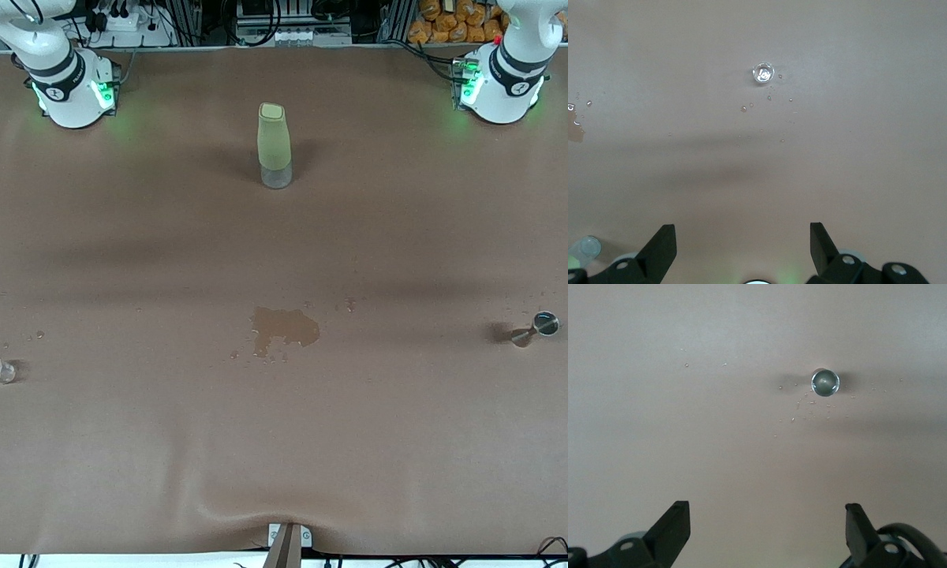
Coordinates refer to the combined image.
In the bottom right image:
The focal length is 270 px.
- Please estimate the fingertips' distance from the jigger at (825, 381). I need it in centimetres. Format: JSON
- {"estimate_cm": 33.8}
